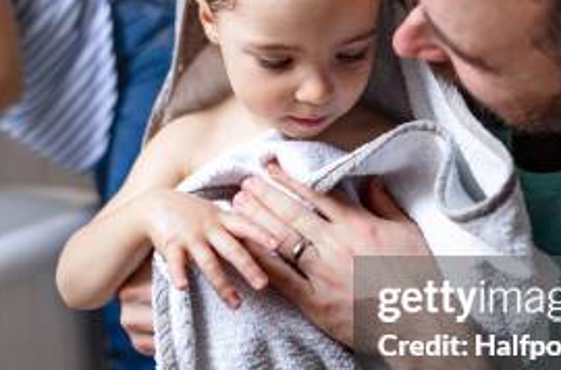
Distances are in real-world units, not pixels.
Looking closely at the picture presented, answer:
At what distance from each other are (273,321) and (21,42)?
2.34 ft

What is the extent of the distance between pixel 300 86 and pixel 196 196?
10 cm

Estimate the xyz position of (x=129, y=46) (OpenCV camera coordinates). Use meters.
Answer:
(-0.19, -0.18, 1.14)

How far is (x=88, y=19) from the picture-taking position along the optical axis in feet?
3.81

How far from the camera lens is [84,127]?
118 cm

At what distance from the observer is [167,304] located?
0.58 meters

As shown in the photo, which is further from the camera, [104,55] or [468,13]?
[104,55]

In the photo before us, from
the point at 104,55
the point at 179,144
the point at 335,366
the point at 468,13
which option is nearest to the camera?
the point at 468,13

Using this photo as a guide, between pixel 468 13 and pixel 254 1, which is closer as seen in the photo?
pixel 468 13

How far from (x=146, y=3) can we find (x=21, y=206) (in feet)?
2.06

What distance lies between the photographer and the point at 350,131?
66cm

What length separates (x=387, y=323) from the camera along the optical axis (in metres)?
0.57

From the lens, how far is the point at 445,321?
558 mm

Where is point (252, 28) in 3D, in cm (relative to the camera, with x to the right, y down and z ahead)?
(-2, -11, 61)

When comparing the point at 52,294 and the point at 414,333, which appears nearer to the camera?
the point at 414,333

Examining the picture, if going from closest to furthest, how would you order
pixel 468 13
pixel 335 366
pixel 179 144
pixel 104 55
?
pixel 468 13, pixel 335 366, pixel 179 144, pixel 104 55

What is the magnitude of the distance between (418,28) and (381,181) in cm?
12

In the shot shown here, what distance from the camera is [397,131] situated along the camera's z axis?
565 mm

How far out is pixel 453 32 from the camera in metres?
0.50

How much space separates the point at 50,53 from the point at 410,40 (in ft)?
2.37

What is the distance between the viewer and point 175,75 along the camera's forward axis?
2.32ft

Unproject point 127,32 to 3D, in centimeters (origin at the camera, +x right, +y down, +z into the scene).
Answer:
(-20, -20, 114)

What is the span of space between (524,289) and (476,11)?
17 cm
